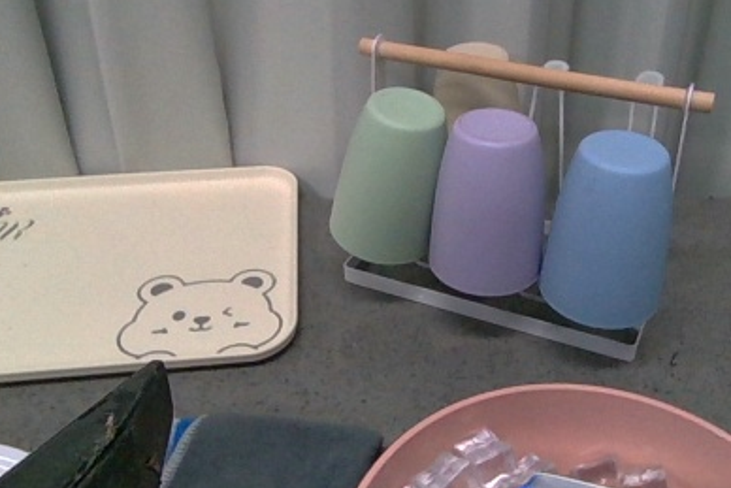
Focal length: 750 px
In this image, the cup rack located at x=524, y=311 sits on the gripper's right.
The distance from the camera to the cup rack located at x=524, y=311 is 53.7 centimeters.
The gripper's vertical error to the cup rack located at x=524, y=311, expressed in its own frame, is 26.1 centimeters down.
